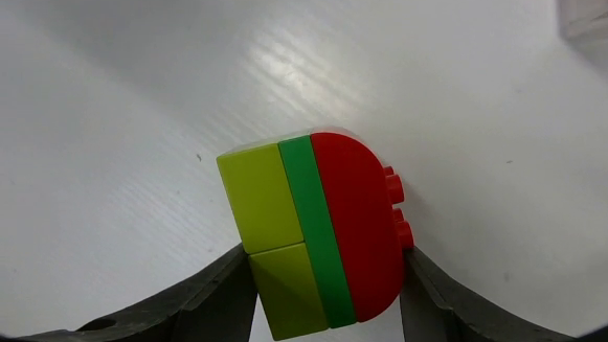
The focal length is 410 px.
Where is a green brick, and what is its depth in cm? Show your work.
Location: (296, 150)
Endpoints: (293, 139), (342, 325)
Apparent span = sqrt((342 - 293)**2 + (325 - 139)**2) = 192 px
Actual span ~ 6.1 cm
Distance = focal length * actual span / apparent span = 410 * 6.1 / 192 = 13.0 cm
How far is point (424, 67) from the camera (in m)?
0.183
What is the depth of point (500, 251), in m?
0.194
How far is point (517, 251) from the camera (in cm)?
19.3
